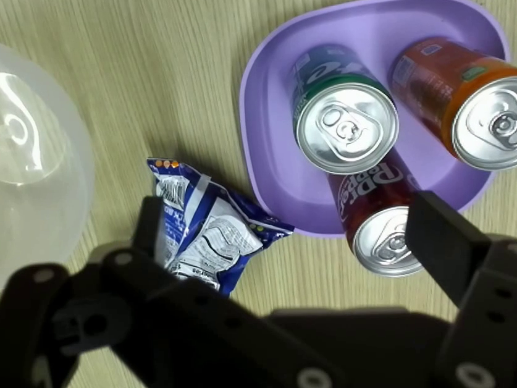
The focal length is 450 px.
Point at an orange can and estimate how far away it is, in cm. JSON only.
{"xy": [475, 101], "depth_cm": 24.2}
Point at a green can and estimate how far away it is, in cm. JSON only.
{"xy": [345, 109], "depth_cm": 25.5}
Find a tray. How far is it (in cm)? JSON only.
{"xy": [269, 152], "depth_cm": 37.9}
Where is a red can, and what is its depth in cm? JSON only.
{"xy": [376, 202], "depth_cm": 28.0}
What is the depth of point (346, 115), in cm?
25.6
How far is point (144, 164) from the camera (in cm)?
39.7
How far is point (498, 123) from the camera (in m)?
0.244
